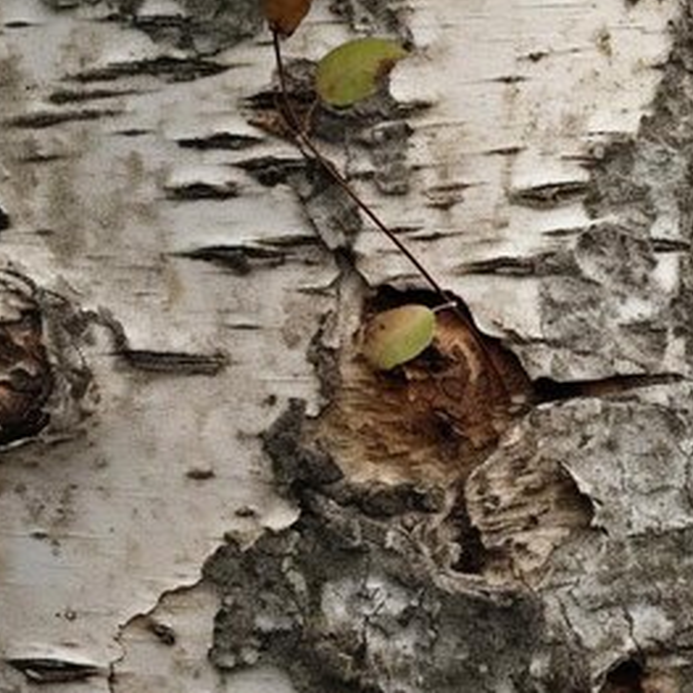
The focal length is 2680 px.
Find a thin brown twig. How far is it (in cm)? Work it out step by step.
Position in the image: (341, 177)
Endpoints: (272, 30), (449, 304)
Apparent span = √((449 − 272)² + (304 − 30)²) = 326 px
True span ≈ 7.4 cm
Depth = focal length × true span / apparent span = 2680 × 7.4 / 326 = 60.8 cm
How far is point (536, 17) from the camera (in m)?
0.612
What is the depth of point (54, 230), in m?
0.616
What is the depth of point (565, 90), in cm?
61.3
